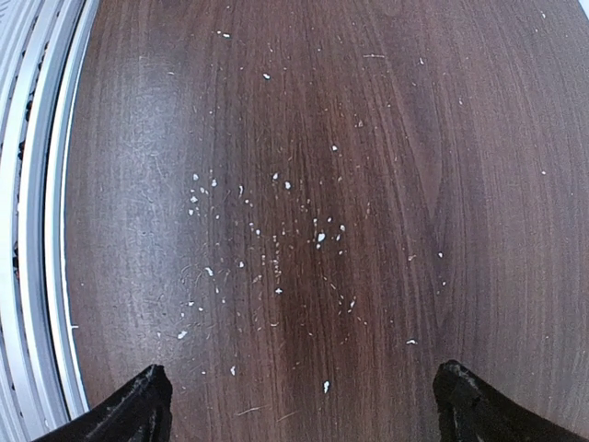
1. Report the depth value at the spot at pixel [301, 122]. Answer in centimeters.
21.0 cm.
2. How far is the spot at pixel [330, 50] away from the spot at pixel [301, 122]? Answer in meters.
0.070 m.
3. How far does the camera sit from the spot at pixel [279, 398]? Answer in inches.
7.5 in.
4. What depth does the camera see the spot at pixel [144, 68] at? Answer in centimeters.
20.1 cm.
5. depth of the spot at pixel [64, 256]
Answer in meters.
0.180 m.
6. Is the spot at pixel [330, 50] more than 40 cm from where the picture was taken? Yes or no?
No.
